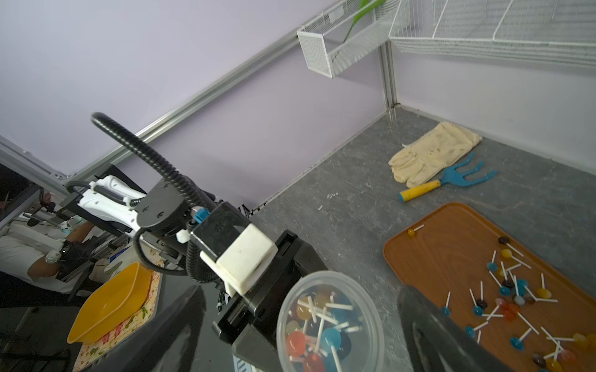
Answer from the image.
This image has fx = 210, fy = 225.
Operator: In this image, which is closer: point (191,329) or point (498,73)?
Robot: Point (191,329) is closer.
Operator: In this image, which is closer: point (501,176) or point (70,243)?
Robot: Point (501,176) is closer.
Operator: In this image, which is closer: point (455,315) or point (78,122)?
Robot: Point (455,315) is closer.
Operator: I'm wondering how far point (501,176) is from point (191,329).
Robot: approx 67.1 cm
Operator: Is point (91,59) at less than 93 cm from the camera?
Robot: Yes
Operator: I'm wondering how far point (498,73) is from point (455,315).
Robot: The distance is about 51.9 cm.
